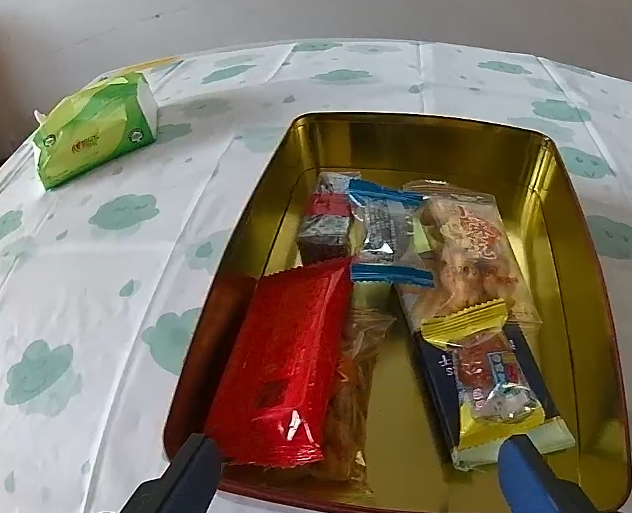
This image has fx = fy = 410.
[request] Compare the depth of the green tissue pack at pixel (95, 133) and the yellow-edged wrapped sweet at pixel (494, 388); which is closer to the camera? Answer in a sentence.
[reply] Of the green tissue pack at pixel (95, 133) and the yellow-edged wrapped sweet at pixel (494, 388), the camera is closer to the yellow-edged wrapped sweet.
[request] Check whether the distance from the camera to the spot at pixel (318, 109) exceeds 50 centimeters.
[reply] no
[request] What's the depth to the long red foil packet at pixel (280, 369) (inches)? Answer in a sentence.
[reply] The long red foil packet at pixel (280, 369) lies at roughly 6.4 inches from the camera.
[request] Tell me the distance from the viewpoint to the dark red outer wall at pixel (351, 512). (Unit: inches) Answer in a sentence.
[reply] Seen from the camera, the dark red outer wall at pixel (351, 512) lies at a depth of 4.4 inches.
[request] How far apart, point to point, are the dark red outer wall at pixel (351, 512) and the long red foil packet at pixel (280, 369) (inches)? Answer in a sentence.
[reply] Measured in 3D, the distance from the dark red outer wall at pixel (351, 512) to the long red foil packet at pixel (280, 369) is 2.6 inches.
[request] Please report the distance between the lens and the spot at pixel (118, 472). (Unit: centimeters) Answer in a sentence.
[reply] The estimated depth of the spot at pixel (118, 472) from the camera is 17.3 centimeters.
